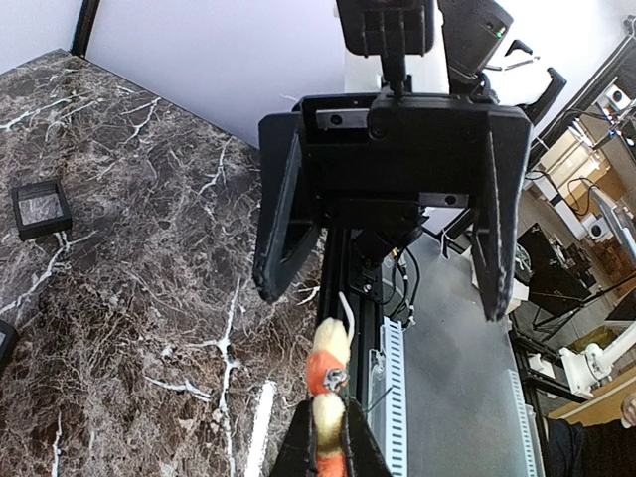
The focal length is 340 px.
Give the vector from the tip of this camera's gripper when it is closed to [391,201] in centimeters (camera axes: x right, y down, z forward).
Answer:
(3.6, -7.1, 7.4)

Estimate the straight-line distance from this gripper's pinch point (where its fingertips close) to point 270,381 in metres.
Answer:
0.301

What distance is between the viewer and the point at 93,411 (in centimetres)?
24.1

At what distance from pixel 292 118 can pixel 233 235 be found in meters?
0.361

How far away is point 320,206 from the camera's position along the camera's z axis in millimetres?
173

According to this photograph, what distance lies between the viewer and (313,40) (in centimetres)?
56.7

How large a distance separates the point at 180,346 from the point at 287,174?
286 millimetres

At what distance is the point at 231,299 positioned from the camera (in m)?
0.413

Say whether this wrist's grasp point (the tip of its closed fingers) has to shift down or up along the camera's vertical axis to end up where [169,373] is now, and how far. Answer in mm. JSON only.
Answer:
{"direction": "down", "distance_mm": 86}

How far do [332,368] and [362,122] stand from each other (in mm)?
113

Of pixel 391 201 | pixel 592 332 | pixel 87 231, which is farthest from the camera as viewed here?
pixel 592 332

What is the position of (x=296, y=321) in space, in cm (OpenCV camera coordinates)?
(-2.3, 11.3, 44.4)

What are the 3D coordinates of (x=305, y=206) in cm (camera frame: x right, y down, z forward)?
(-0.4, -1.4, 15.7)

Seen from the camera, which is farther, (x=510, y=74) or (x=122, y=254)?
(x=122, y=254)

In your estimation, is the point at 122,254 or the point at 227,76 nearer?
the point at 122,254

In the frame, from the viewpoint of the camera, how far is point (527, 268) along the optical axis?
9.574ft

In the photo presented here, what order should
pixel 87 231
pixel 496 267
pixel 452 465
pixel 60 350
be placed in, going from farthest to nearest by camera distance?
pixel 452 465, pixel 87 231, pixel 60 350, pixel 496 267

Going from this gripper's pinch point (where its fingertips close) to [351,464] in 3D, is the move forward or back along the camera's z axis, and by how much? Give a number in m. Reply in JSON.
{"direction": "back", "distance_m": 0.031}

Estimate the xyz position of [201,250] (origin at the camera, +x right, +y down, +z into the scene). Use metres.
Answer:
(-0.149, 0.019, 0.434)

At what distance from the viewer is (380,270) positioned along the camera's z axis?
602 millimetres

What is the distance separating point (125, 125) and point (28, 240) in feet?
0.924

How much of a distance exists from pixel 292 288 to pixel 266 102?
0.393 metres

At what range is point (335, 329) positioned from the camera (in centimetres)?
10.5

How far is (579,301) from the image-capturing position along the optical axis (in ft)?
8.239

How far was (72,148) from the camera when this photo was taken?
1.334 feet

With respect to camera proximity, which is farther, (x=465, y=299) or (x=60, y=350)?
(x=465, y=299)

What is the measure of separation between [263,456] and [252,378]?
91 mm
